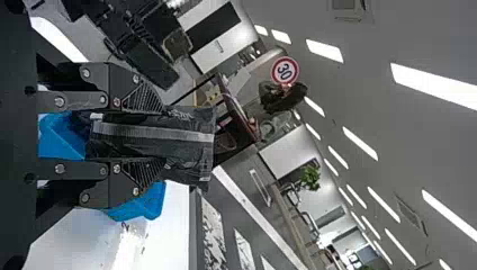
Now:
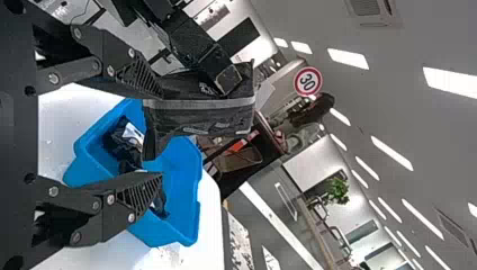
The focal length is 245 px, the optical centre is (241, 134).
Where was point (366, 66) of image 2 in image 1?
[341, 60]
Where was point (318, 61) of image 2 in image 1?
[297, 51]
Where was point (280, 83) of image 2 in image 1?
[258, 71]
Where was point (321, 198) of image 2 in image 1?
[294, 185]
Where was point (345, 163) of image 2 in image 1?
[319, 152]
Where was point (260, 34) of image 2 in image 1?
[241, 20]
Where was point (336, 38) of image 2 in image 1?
[315, 31]
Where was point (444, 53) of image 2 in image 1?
[410, 51]
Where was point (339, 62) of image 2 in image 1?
[316, 54]
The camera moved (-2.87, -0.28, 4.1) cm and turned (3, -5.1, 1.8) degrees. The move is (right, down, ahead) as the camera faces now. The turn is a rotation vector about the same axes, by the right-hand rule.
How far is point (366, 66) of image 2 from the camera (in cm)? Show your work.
Match in image 1: (341, 60)
Lens distortion: small
With the camera's turn undone = (341, 60) rotated by (-3, 5.1, -1.8) degrees = (363, 68)
Disparity in x = 363 - 366 = -3 px, too small to triangulate
Depth: about 365.6 cm
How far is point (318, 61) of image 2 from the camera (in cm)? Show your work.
Match in image 1: (297, 51)
Lens distortion: small
With the camera's turn undone = (297, 51) rotated by (-3, 5.1, -1.8) degrees = (317, 61)
Disparity in x = 317 - 318 = -1 px, too small to triangulate
Depth: about 511.5 cm
